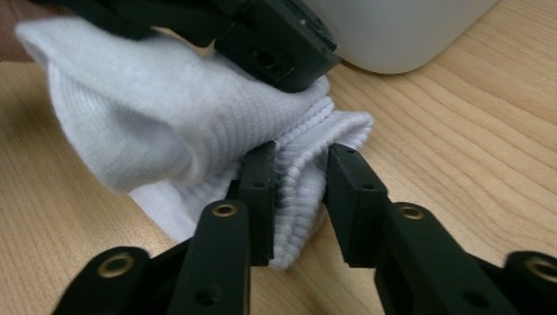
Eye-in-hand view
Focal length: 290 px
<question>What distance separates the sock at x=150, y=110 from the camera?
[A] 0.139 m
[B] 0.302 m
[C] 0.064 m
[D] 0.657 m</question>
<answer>C</answer>
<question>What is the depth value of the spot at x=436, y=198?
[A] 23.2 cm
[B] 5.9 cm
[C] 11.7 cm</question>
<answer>C</answer>
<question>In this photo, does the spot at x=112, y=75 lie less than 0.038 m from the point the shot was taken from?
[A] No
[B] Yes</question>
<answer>A</answer>
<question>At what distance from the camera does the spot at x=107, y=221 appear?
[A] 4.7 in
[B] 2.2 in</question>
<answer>A</answer>
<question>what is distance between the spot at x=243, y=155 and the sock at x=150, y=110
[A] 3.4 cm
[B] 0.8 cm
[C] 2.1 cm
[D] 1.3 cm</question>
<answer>A</answer>
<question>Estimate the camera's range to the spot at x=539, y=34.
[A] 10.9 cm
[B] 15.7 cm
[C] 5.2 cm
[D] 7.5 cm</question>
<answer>B</answer>
